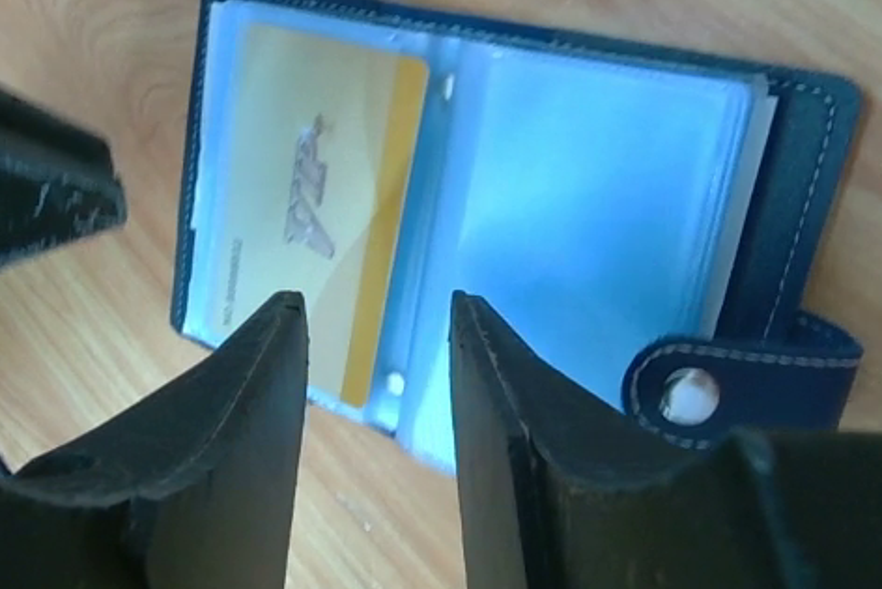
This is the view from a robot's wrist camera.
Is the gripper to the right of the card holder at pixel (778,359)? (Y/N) N
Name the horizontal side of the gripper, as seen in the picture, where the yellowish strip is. Right
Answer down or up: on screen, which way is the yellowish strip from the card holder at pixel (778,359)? Up
